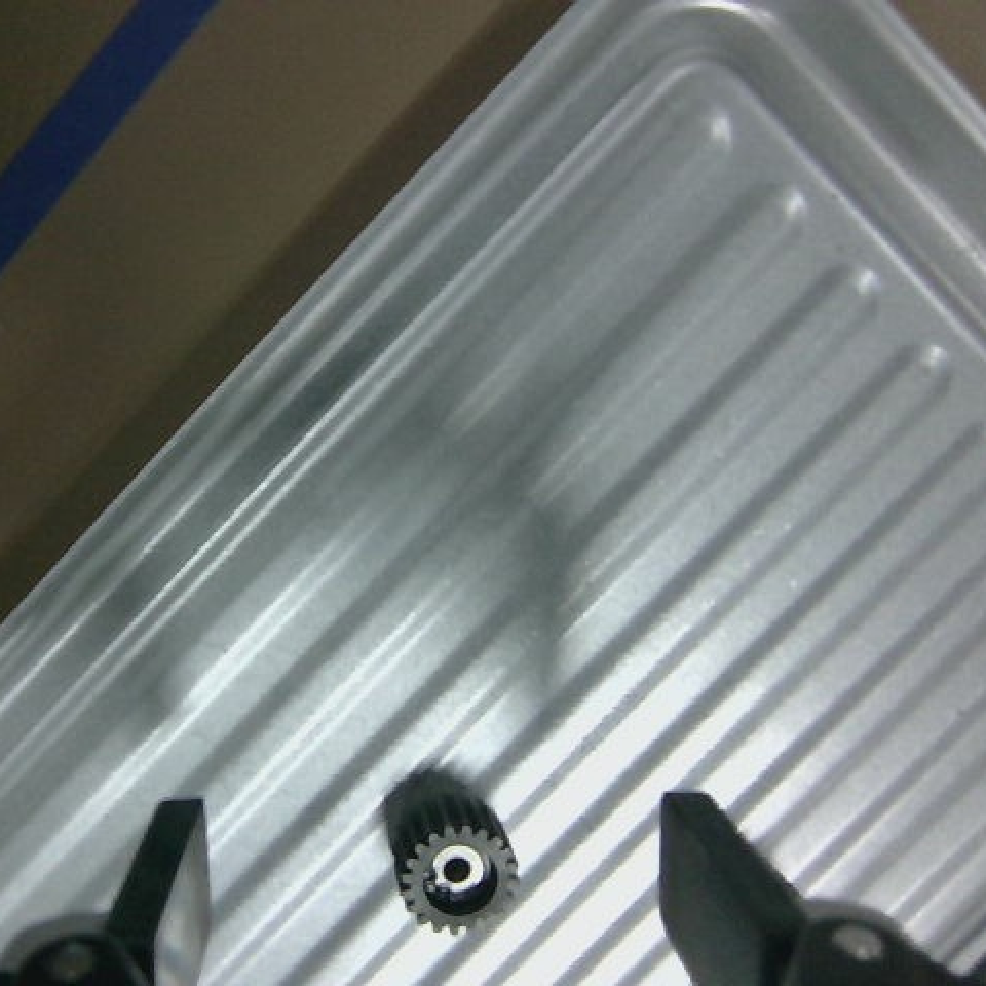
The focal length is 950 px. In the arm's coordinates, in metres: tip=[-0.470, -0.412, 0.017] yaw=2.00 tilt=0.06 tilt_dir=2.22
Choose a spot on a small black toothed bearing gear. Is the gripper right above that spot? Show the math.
Small black toothed bearing gear: pixel (459, 867)
Going straight down, the gripper lands at: (424, 817)
Gap right in the image ≈ 0.006 m
Gap up in the image ≈ -0.011 m
Image right, in the arm's axes = (cos(yaw), sin(yaw)) = (cos(2.00), sin(2.00)) = (-0.416, 0.909)
Image up, in the arm's axes = (-sin(yaw), cos(yaw)) = (-0.909, -0.416)
Move = gap right × image right + gap up × image up = 0.006 × (-0.416, 0.909) + (-0.011) × (-0.909, -0.416) = (0.008, 0.010) m
Goal = tip + move = (-0.470, -0.412) + (0.008, 0.010) = (-0.462, -0.402) m
Length of the move = √(0.008² + 0.010²) = 0.013 m
Lined up (within 0.02 m)? 0.013 < 0.02, so yes
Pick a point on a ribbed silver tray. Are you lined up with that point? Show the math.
Ribbed silver tray: pixel (598, 502)
Going straight down, the gripper lands at: (424, 817)
Gap right in the image ≈ 0.032 m
Gap up in the image ≈ 0.056 m
Image right, in the arm's axes = (cos(yaw), sin(yaw)) = (cos(2.00), sin(2.00)) = (-0.416, 0.909)
Image up, in the arm's axes = (-sin(yaw), cos(yaw)) = (-0.909, -0.416)
Move = gap right × image right + gap up × image up = 0.032 × (-0.416, 0.909) + 0.056 × (-0.909, -0.416) = (-0.064, 0.006) m
Goal = tip + move = (-0.470, -0.412) + (-0.064, 0.006) = (-0.534, -0.406) m
Length of the move = √((-0.064)² + 0.006²) = 0.064 m
Lined up (within 0.02 m)? 0.064 ≥ 0.02, so no
